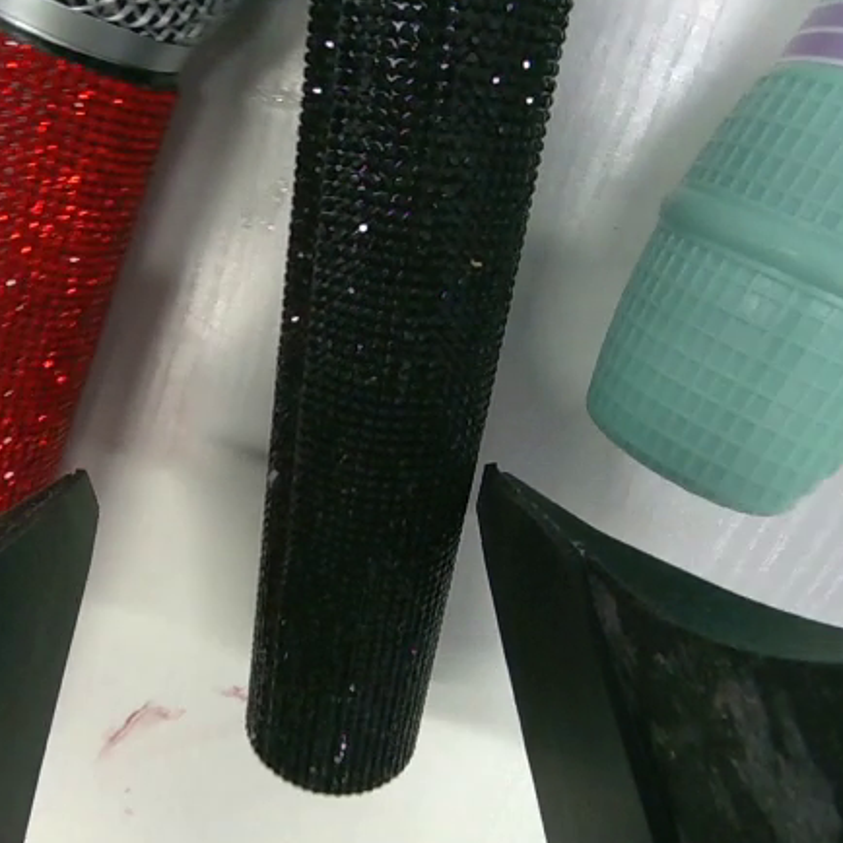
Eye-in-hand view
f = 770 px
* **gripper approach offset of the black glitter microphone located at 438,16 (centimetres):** 2.2
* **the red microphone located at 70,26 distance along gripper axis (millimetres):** 29
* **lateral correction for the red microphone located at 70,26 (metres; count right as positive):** -0.029
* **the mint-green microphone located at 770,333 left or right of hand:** right
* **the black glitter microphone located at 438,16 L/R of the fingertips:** right
